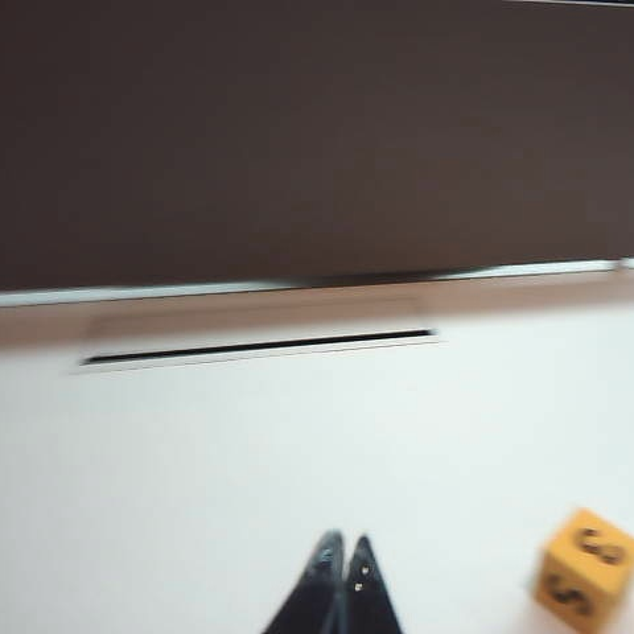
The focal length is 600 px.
For the TCP to aim directly at the yellow block located at (591, 560), the required in-plane correction is 123mm right and 238mm down.
The fingertips would draw level with the yellow block located at (591, 560) after a forward move of 195mm.
